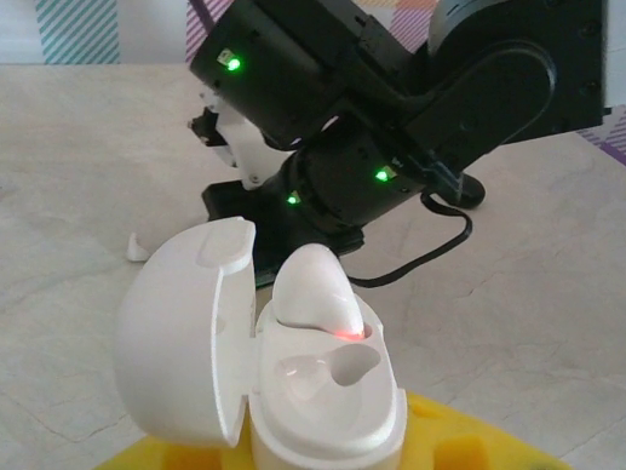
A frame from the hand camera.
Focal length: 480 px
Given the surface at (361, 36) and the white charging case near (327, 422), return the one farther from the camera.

the surface at (361, 36)

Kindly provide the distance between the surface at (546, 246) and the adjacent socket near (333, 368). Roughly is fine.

about 0.50 meters

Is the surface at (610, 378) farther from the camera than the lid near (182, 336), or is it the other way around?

the surface at (610, 378)

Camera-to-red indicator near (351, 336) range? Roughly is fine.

about 0.07 meters

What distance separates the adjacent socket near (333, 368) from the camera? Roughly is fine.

about 0.07 meters

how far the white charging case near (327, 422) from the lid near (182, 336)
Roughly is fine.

about 0.02 meters

